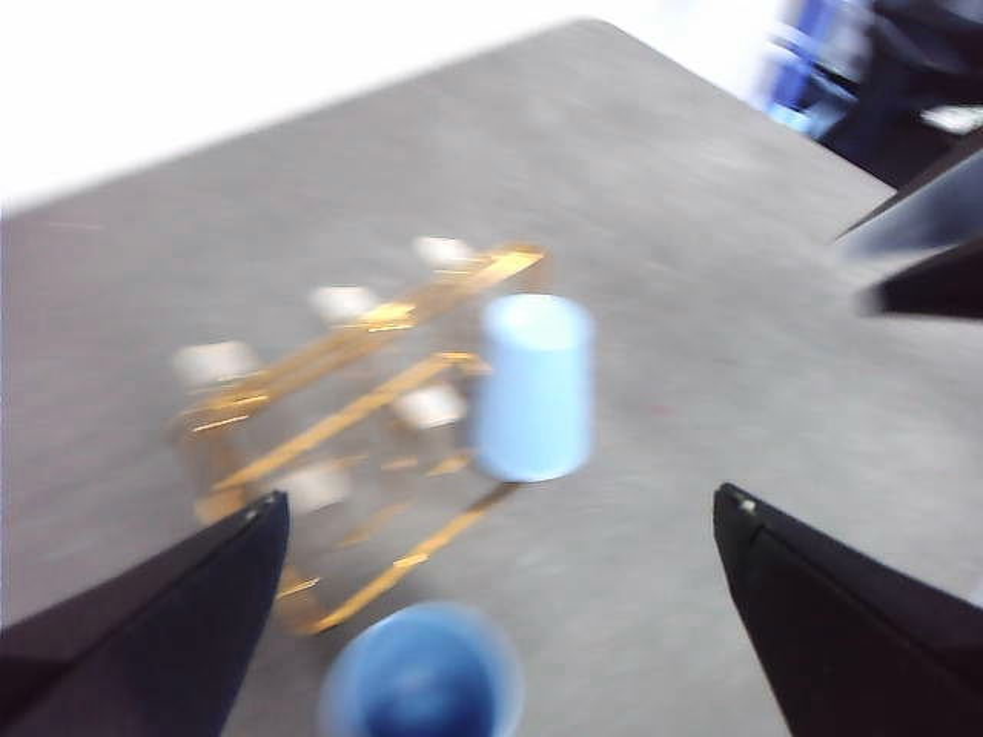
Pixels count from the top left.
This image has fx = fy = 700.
delta to the upright cup at [420, 676] (gripper frame): Left by 4.6 centimeters, down by 22.3 centimeters, forward by 18.8 centimeters.
